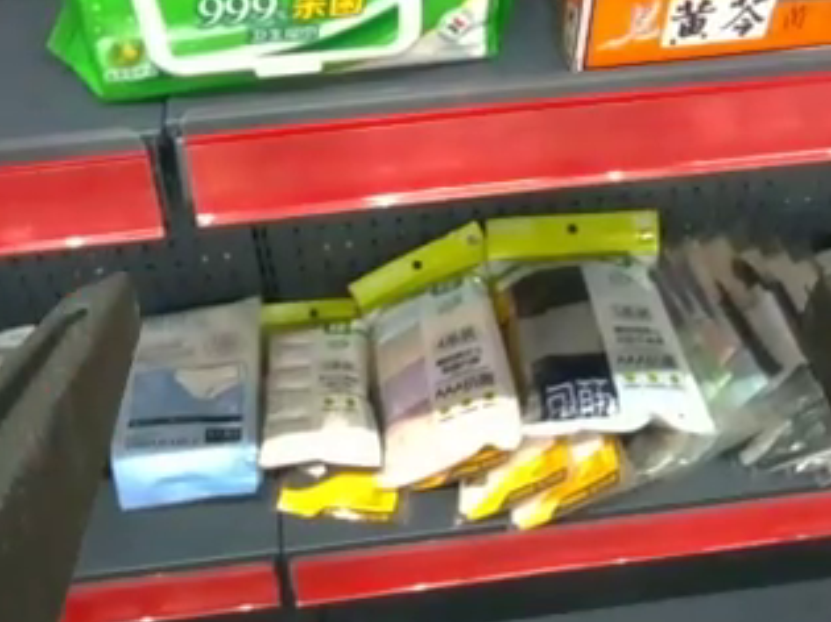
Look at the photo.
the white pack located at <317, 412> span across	8.5 cm.
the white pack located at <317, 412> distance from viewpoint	71.3 cm.
